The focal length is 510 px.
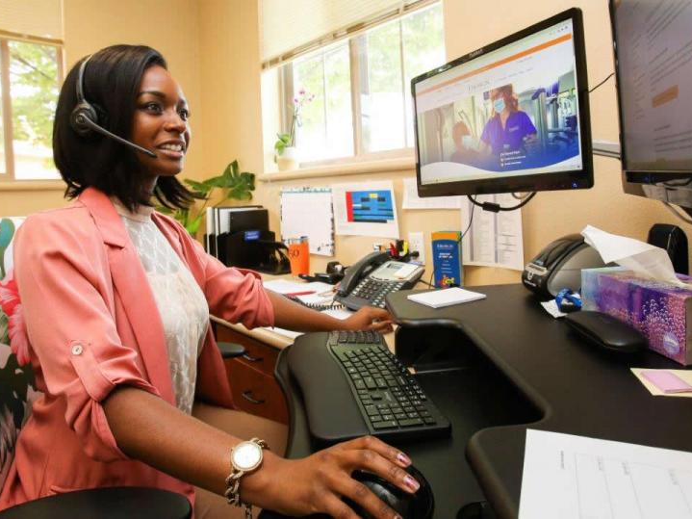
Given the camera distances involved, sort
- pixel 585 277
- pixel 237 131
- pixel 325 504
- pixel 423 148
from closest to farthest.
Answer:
1. pixel 325 504
2. pixel 585 277
3. pixel 423 148
4. pixel 237 131

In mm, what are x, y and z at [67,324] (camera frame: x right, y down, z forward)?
(-388, 91, 715)

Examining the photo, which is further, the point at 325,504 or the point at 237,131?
the point at 237,131

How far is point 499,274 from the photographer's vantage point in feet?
4.71

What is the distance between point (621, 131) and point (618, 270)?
0.85 feet

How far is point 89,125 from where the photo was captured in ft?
3.10

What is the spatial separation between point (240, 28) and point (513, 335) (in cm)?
253

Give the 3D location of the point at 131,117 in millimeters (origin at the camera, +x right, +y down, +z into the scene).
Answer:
(-417, -276, 996)

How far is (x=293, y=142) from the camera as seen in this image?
250 cm

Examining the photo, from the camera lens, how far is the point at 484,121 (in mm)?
1150

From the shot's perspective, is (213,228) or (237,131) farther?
(237,131)

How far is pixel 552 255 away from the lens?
40.3 inches

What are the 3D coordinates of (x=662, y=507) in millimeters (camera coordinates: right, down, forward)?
(218, 171, 344)

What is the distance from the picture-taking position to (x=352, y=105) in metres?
2.25

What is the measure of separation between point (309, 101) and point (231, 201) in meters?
0.76

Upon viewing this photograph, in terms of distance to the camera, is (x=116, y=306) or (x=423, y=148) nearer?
(x=116, y=306)

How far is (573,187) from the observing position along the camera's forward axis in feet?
3.11

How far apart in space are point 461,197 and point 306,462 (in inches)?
45.1

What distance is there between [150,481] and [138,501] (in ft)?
0.87

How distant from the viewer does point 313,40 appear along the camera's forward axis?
2.30 metres

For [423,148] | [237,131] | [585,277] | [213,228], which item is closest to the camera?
[585,277]

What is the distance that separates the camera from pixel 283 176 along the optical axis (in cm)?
241

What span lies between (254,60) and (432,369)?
7.12 ft
